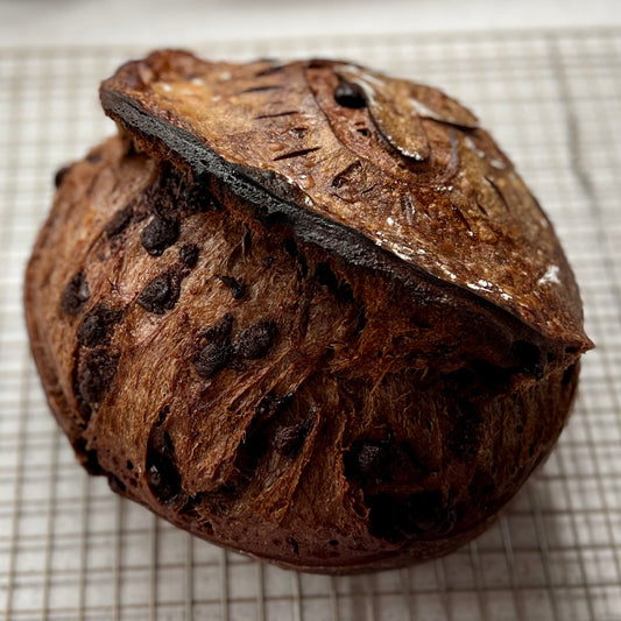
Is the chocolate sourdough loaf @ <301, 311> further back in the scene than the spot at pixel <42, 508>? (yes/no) no
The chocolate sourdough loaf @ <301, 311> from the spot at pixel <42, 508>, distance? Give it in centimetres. Estimated: 17.8 cm.
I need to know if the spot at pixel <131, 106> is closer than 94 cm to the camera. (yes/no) yes
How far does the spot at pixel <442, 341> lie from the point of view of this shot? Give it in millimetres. 430 mm, roughly.
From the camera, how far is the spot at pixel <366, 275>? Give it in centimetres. Estimated at 41.8 cm.
